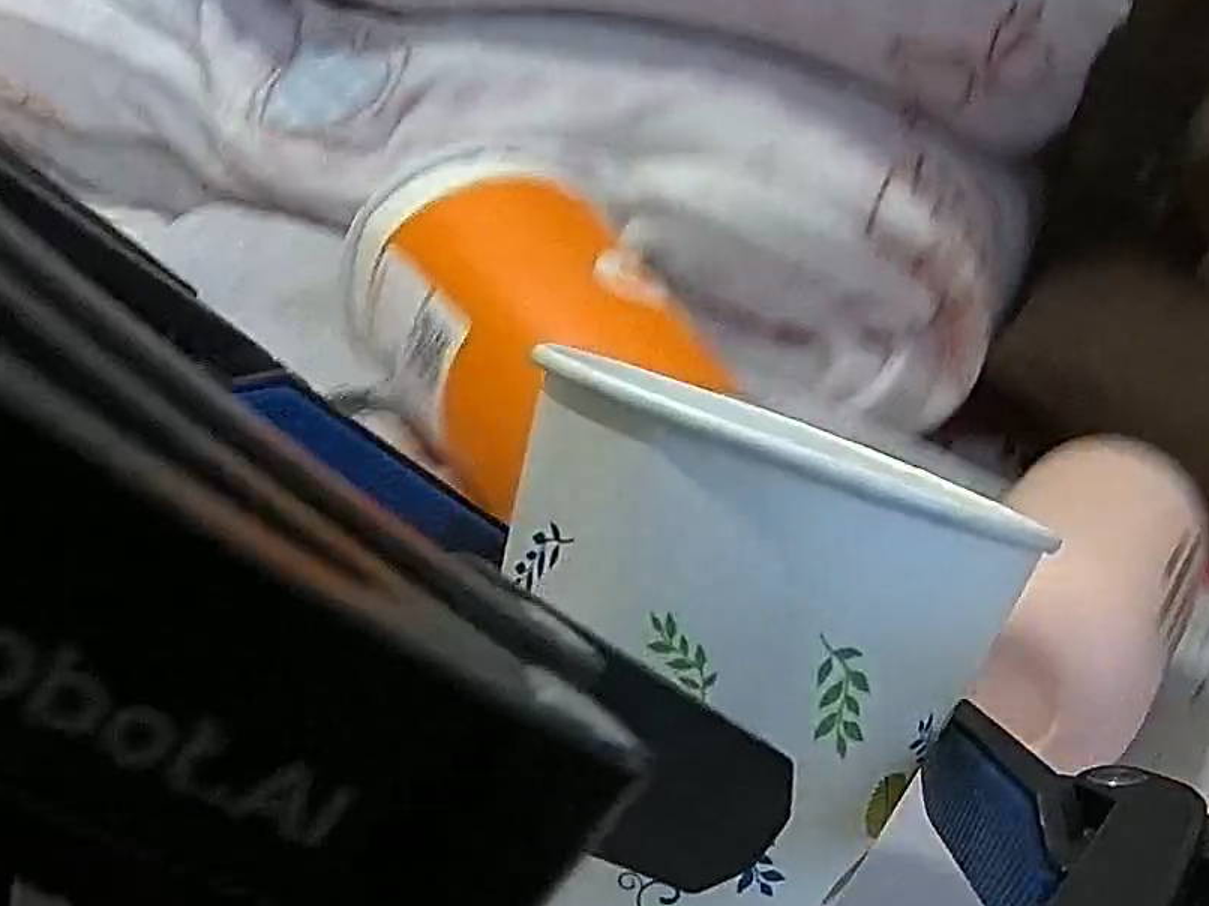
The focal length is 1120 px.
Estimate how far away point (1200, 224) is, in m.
0.46
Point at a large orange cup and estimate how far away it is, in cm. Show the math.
Pixel: (476, 261)
Edge pixels: (402, 413), (621, 243)
Size in the image = sqrt((621 - 402)^2 + (413 - 243)^2) = 277 px
Real size: about 7.2 cm
Depth = focal length * real size / size in the image = 1120 * 7.2 / 277 = 29.1 cm
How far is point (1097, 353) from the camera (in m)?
0.46
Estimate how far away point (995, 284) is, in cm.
44.9
